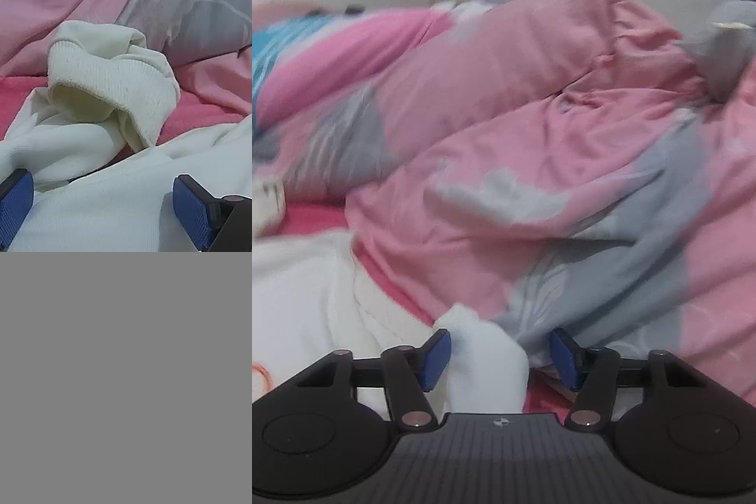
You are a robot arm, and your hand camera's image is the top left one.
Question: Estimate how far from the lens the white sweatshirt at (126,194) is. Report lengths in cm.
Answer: 14.6

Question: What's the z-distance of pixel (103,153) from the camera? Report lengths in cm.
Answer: 16.7

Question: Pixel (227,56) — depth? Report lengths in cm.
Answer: 32.5

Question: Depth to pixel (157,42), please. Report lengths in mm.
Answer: 302

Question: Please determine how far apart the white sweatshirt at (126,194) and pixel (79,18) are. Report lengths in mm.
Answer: 174

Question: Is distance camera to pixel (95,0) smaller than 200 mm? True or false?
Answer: False.

